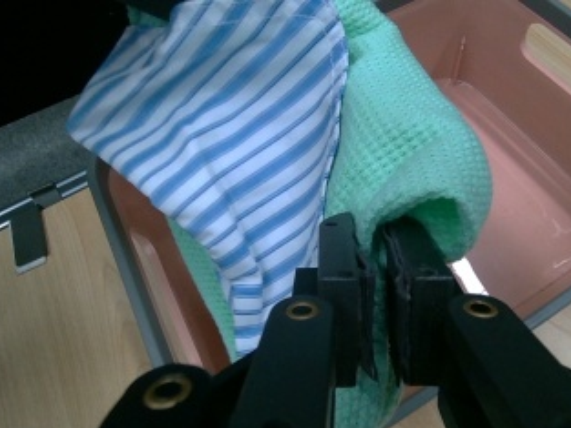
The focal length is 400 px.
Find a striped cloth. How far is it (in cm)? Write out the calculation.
Location: (208, 108)
Edge pixels: (163, 210), (345, 70)
Apparent size = sqrt((345 - 163)**2 + (210 - 70)**2) = 230 px
Actual size ~ 6.6 cm
Depth = focal length * actual size / apparent size = 400 * 6.6 / 230 = 11.5 cm
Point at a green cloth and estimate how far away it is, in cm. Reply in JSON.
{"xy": [409, 166], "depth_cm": 8.6}
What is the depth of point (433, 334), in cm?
7.4
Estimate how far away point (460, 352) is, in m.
0.062
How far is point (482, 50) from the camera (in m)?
0.285
